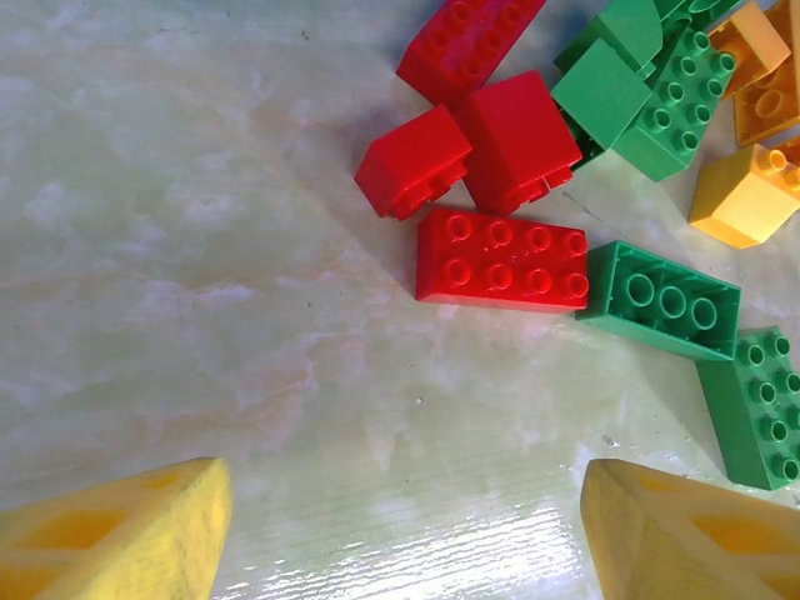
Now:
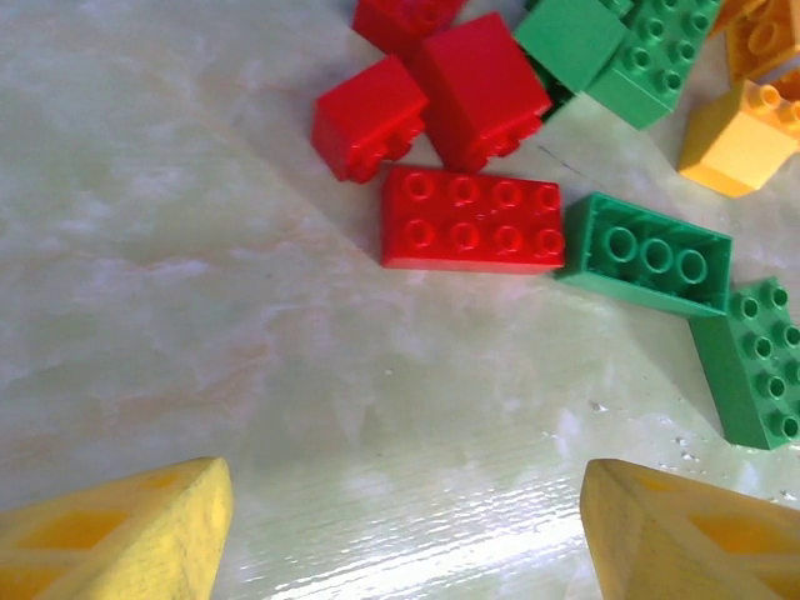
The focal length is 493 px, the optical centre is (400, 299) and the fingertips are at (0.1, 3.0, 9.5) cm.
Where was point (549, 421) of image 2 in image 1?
[565, 454]
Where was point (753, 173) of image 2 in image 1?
[759, 228]
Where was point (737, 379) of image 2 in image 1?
[742, 421]
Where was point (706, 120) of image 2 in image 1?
[717, 177]
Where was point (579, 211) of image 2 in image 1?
[602, 257]
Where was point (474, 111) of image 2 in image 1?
[513, 161]
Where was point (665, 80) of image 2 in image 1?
[683, 139]
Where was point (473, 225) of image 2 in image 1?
[507, 266]
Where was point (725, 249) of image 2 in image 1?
[734, 298]
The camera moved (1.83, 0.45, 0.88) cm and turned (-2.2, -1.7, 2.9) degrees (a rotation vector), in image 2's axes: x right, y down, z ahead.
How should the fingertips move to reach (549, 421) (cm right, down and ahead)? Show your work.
Match in image 1: (565, 454)
Lens distortion: small
With the camera's turn undone = (565, 454) rotated by (2.2, 1.7, -2.9) degrees = (587, 426)
Parallax in x = 587 - 549 = 38 px
Pixels from centre = 587 - 400 = 187 px
Depth = (focal length * move right - pixels from centre * move ahead) / parallax = (493 * 1.83 - 187 * 0.88) / 38 = (902.19 - 164.56) / 38 = 737.63 / 38 = 19.4 cm
Right of the camera = (x - centre x) * depth / focal length = (549 - 400) * 19.4 / 493 = 5.9 cm
Down from the camera = (y - centre y) * depth / focal length = (421 - 299) * 19.4 / 493 = 4.8 cm
Offset = (right, down, depth) - fingertips = (5.9, 4.8, 19.4) - (0.1, 3.0, 9.5) = (5.8, 1.8, 9.9) cm
Between the fingers? no
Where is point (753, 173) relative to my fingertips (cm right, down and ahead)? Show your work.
Match in image 1: (759, 228)
Lens distortion: small
With the camera's turn undone = (759, 228) rotated by (2.2, 1.7, -2.9) degrees = (780, 188)
Parallax in x = 780 - 753 = 27 px
Pixels from centre = 780 - 400 = 380 px
Depth = (focal length * move right - pixels from centre * move ahead) / parallax = (493 * 1.83 - 380 * 0.88) / 27 = (902.19 - 334.4) / 27 = 567.79 / 27 = 21.0 cm
Right of the camera: about 15.3 cm
Down from the camera: about -5.5 cm
Offset = (right, down, depth) - fingertips = (15.3, -5.5, 21.0) - (0.1, 3.0, 9.5) = (15.2, -8.5, 11.5) cm
Between the fingers? no
